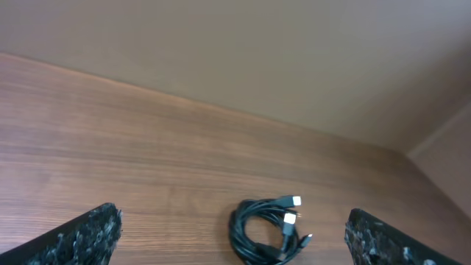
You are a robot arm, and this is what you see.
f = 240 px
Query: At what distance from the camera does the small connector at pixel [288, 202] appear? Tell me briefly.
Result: Depth: 15.8 inches.
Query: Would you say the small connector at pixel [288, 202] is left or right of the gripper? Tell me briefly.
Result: That's right.
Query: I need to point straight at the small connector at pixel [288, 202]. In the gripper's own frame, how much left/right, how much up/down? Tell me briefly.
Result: Shift 3.5 inches right and 8.2 inches down.
